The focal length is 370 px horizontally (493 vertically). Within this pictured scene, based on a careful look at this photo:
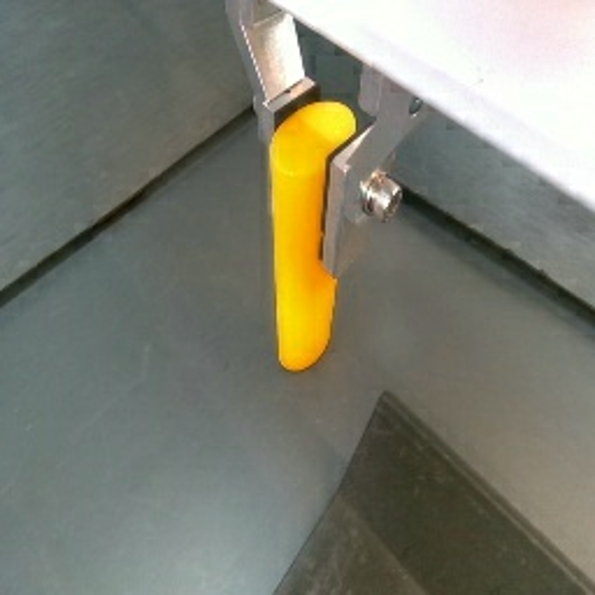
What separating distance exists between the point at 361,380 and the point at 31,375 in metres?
0.182

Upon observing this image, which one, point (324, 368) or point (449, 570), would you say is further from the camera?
point (324, 368)

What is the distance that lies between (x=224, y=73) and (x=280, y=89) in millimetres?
193

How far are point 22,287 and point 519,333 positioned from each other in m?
0.302

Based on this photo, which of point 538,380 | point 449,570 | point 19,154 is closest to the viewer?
point 449,570

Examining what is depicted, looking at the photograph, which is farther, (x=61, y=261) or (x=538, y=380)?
(x=61, y=261)

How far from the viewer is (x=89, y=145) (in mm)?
247

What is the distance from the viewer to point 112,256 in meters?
0.243

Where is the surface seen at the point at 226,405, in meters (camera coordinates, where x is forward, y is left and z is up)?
(0.188, 0.033, -0.041)

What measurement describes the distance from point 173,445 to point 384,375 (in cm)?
11.1

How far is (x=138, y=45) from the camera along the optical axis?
0.262 meters

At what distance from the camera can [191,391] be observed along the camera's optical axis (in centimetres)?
19.3

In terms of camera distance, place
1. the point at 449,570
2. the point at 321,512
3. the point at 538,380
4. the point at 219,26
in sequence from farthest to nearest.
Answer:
the point at 219,26, the point at 538,380, the point at 321,512, the point at 449,570

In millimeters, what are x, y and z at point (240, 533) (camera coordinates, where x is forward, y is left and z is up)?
(159, 22, -77)

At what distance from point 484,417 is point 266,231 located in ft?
0.505

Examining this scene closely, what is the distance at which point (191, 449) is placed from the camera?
17.8 centimetres

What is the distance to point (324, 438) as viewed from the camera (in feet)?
0.584

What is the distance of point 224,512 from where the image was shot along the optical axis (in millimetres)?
163

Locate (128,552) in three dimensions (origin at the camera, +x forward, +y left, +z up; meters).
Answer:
(0.157, 0.070, -0.082)

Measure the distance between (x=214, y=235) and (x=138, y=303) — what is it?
0.060 m

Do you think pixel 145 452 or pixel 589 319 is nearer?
pixel 145 452

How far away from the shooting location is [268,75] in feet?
0.413

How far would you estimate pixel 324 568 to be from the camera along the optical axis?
14.5 cm
